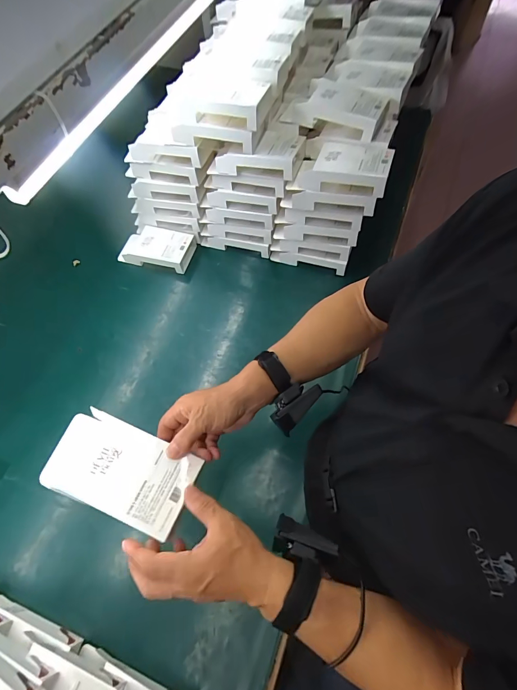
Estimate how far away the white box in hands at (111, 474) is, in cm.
40.5
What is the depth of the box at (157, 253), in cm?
86.0
